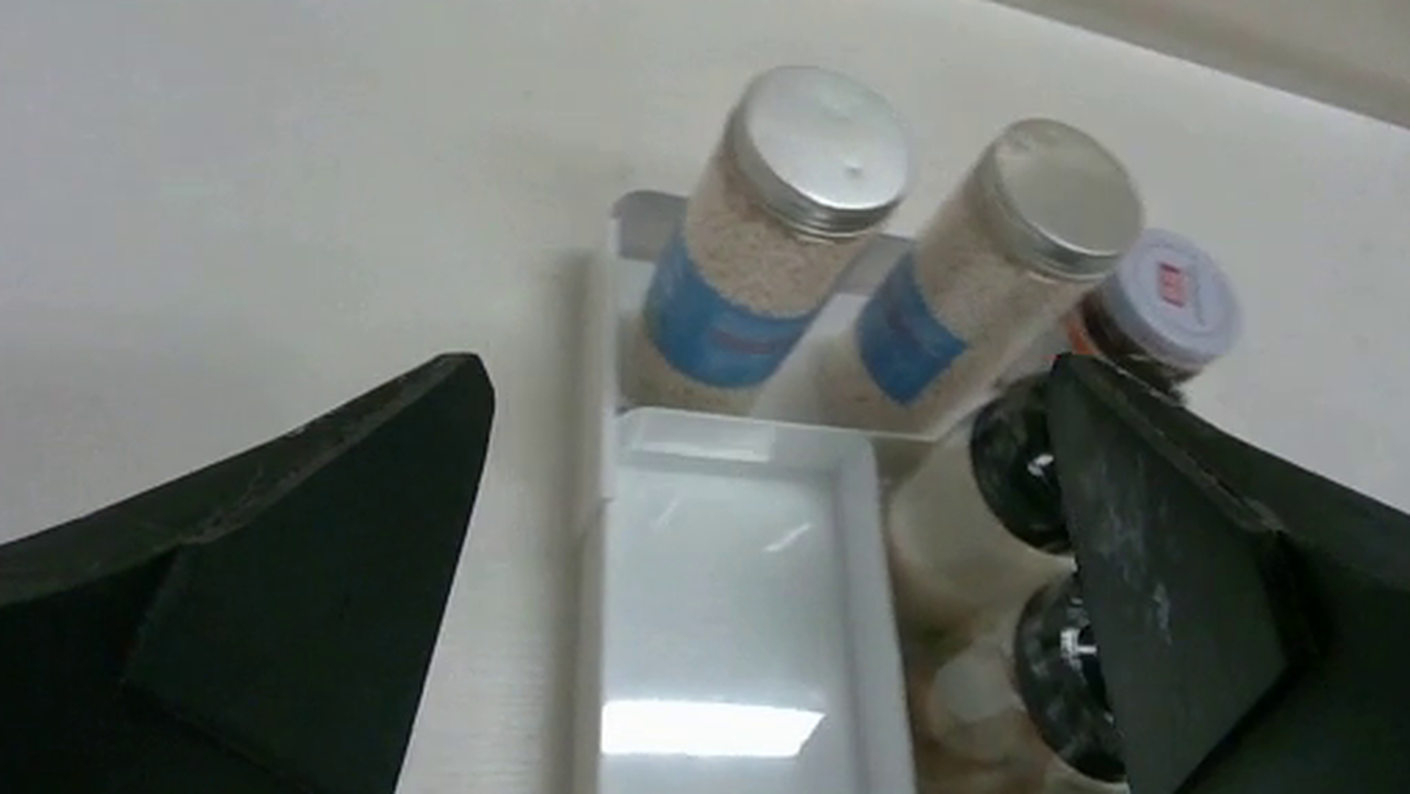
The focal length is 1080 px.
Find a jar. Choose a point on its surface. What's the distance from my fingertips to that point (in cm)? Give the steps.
Where the fingertips would meet: at (764, 379), depth ≈ 14.9 cm
Jar: at (803, 177), depth ≈ 31.3 cm
Ahead = object depth − fingertip depth = 31.3 − 14.9 = 16.4 cm
Right of the fingertips ≈ 0.6 cm
Down from the fingertips ≈ -4.1 cm
Distance = √(ahead² + right² + down²) = √(16.4² + 0.6² + (-4.1)²) = 16.9 cm
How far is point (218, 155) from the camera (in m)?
0.415
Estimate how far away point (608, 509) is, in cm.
34.9
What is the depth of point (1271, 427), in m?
0.553
